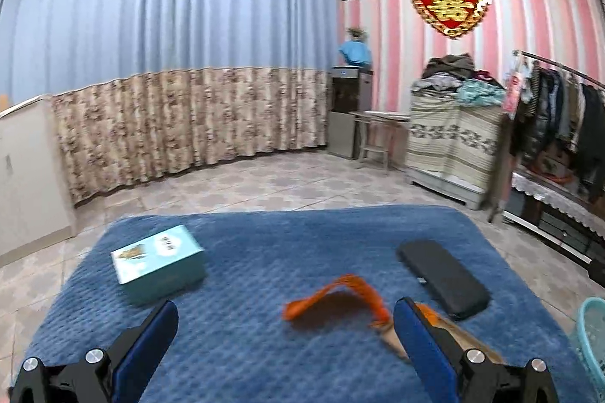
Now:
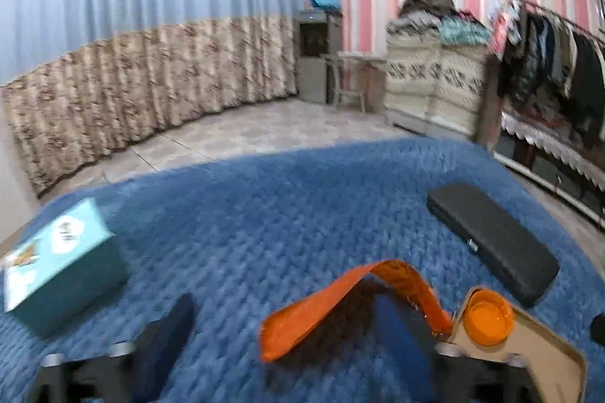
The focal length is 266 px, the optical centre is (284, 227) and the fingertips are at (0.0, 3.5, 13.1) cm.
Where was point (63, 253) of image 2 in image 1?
[167, 256]
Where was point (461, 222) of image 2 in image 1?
[416, 265]
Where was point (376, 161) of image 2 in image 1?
[369, 223]
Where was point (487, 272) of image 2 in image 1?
[429, 297]
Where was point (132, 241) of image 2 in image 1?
[206, 257]
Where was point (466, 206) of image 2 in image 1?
[422, 255]
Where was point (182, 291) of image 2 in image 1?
[240, 288]
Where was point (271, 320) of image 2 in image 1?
[289, 304]
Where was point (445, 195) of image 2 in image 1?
[409, 248]
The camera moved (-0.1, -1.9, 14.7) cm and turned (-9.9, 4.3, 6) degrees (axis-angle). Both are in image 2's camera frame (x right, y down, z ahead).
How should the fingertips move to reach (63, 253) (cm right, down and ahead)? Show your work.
In image 1: (167, 256)
Lens distortion: too large to triangulate
Depth by eye ≈ 14.1 cm
Right of the camera ≈ -15.9 cm
Down from the camera ≈ 1.9 cm
From the fingertips = (right, down, depth) − fingertips = (-15.9, 1.9, 14.1) − (0.0, 3.5, 13.1) = (-15.9, -1.6, 1.0) cm
Would closing now pinch that exact spot? no
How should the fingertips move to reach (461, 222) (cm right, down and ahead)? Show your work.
In image 1: (416, 265)
Lens distortion: too large to triangulate
Depth by eye ≈ 19.9 cm
Right of the camera ≈ 15.8 cm
Down from the camera ≈ -0.4 cm
From the fingertips = (right, down, depth) − fingertips = (15.8, -0.4, 19.9) − (0.0, 3.5, 13.1) = (15.8, -3.9, 6.8) cm
Would closing now pinch that exact spot? no
